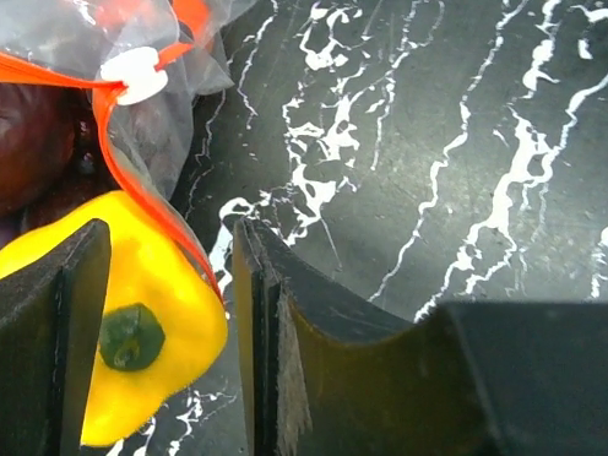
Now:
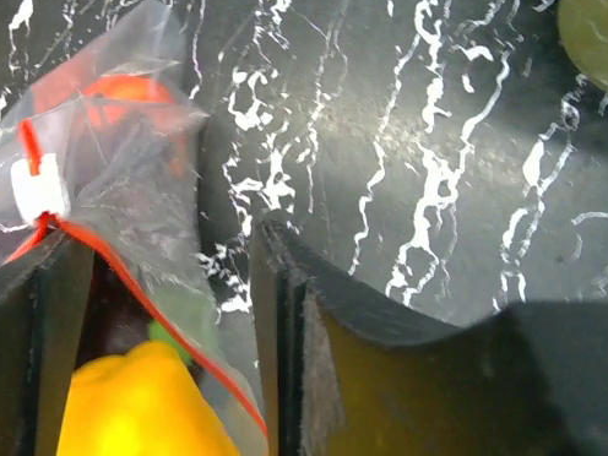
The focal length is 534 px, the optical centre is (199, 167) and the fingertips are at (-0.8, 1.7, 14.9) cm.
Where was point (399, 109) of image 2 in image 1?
[495, 69]
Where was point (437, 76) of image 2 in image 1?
[547, 37]
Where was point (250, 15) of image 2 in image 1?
out of view
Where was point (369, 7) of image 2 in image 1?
out of view
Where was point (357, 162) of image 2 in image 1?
[436, 121]
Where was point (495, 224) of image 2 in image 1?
[595, 217]
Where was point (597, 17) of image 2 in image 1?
out of view
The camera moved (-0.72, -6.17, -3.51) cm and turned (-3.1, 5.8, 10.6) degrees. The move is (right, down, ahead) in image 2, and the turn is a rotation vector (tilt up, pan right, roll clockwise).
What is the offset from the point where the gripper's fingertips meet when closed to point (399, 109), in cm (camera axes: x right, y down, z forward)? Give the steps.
Match in image 1: (495, 69)
Lens distortion: small
Without the rotation = (495, 69) rotated by (3.1, -5.8, -10.6) degrees = (407, -2)
Parallax in y = -2 - 109 = -111 px
Pixels from centre = -2 - 167 = -169 px
Depth = (focal length * move down - pixels from centre * move ahead) / parallax = (534 * (-6.17) - (-169) * (-3.51)) / (-111) = (-3294.78 - 593.19) / (-111) = -3887.97 / (-111) = 35.0 cm
Right of the camera = (x - centre x) * depth / focal length = (399 - 199) * 35.0 / 534 = 13.1 cm
Down from the camera = (y - centre y) * depth / focal length = (109 - 167) * 35.0 / 534 = -3.8 cm
Offset = (right, down, depth) - fingertips = (13.1, -3.8, 35.0) - (-0.8, 1.7, 14.9) = (13.9, -5.5, 20.1) cm
Between the fingers? no
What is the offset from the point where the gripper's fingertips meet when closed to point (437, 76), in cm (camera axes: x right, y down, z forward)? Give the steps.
Match in image 1: (547, 37)
Lens distortion: small
Without the rotation = (547, 37) rotated by (3.1, -5.8, -10.6) degrees = (449, -41)
Parallax in y = -41 - 76 = -117 px
Pixels from centre = -41 - 167 = -208 px
Depth = (focal length * move down - pixels from centre * move ahead) / parallax = (534 * (-6.17) - (-208) * (-3.51)) / (-117) = (-3294.78 - 730.08) / (-117) = -4024.86 / (-117) = 34.4 cm
Right of the camera = (x - centre x) * depth / focal length = (437 - 199) * 34.4 / 534 = 15.3 cm
Down from the camera = (y - centre y) * depth / focal length = (76 - 167) * 34.4 / 534 = -5.9 cm
Offset = (right, down, depth) - fingertips = (15.3, -5.9, 34.4) - (-0.8, 1.7, 14.9) = (16.1, -7.6, 19.5) cm
Between the fingers? no
